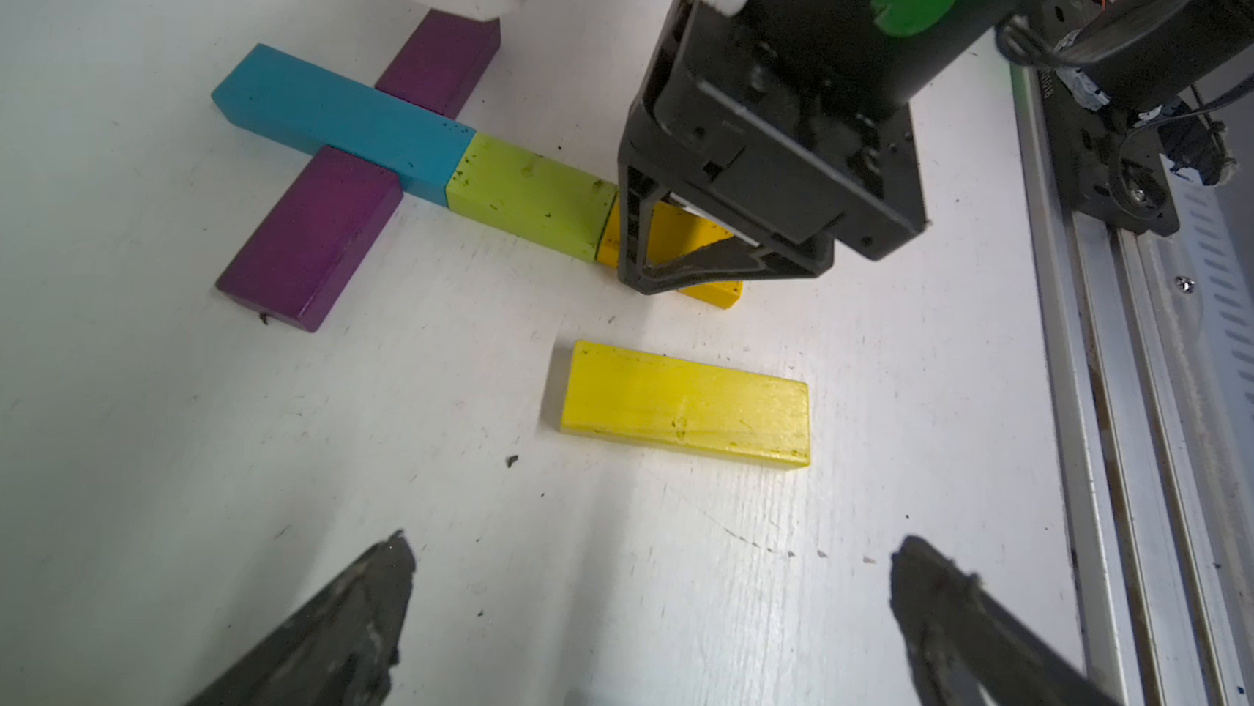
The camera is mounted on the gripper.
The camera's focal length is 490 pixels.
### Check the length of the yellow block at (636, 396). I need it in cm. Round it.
Roughly 9 cm.

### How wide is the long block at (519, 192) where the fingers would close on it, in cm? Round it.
Best guess: 3 cm.

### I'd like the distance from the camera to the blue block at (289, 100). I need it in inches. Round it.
7 in.

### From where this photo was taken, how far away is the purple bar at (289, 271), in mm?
About 163 mm from the camera.

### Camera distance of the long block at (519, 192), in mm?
The depth is 192 mm.

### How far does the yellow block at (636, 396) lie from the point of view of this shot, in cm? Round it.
It's roughly 17 cm from the lens.

